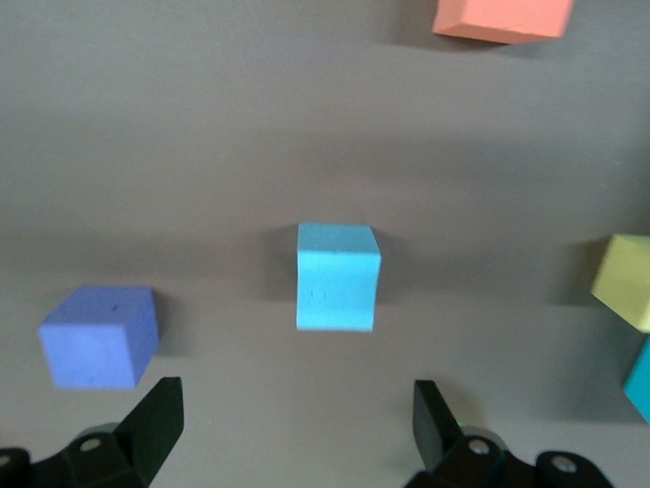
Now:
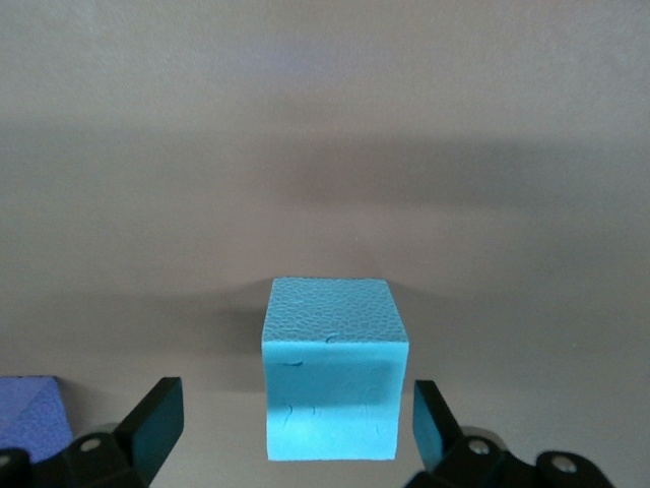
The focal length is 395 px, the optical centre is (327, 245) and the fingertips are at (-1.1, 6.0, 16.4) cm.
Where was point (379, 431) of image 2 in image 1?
[363, 311]
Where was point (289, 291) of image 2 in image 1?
[310, 230]
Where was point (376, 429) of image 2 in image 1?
[361, 310]
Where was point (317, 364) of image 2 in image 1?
[328, 266]
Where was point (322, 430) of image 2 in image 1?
[330, 308]
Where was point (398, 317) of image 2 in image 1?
[376, 246]
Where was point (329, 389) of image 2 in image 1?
[335, 282]
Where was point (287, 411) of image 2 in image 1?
[310, 295]
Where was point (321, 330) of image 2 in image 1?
[331, 248]
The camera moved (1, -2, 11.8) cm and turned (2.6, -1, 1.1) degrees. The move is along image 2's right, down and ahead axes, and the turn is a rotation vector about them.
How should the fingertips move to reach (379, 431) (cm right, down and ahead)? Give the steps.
In image 1: (363, 311)
Lens distortion: small
Corrected for the turn = (363, 311) rotated by (-2.6, 1, -1.1) degrees = (372, 329)
Disparity in y = 329 - 431 = -102 px
Pixels from centre = 329 - 245 = 84 px
Depth = (focal length * move down - pixels from centre * move ahead) / disparity = (395 * (-2) - 84 * 11.8) / (-102) = (-790 - 991.2) / (-102) = -1781.2 / (-102) = 17.5 cm
Right of the camera = (x - centre x) * depth / focal length = (379 - 327) * 17.5 / 395 = 2.3 cm
Down from the camera = (y - centre y) * depth / focal length = (431 - 245) * 17.5 / 395 = 8.2 cm
From the fingertips = (right, down, depth) - fingertips = (2.3, 8.2, 17.5) - (-1.1, 6.0, 16.4) = (3.4, 2.2, 1.1) cm
If I closed now, would that point be between the fingertips? no
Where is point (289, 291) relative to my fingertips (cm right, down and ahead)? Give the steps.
In image 1: (310, 230)
Lens distortion: small
Corrected for the turn = (310, 230) rotated by (-2.6, 1, -1.1) degrees = (317, 248)
Disparity in y = 248 - 291 = -43 px
Pixels from centre = 248 - 245 = 3 px
Depth = (focal length * move down - pixels from centre * move ahead) / disparity = (395 * (-2) - 3 * 11.8) / (-43) = (-790 - 35.4) / (-43) = -825.4 / (-43) = 19.2 cm
Right of the camera = (x - centre x) * depth / focal length = (289 - 327) * 19.2 / 395 = -1.8 cm
Down from the camera = (y - centre y) * depth / focal length = (291 - 245) * 19.2 / 395 = 2.2 cm
From the fingertips = (right, down, depth) - fingertips = (-1.8, 2.2, 19.2) - (-1.1, 6.0, 16.4) = (-0.7, -3.8, 2.8) cm
If I closed now, would that point be between the fingertips? no
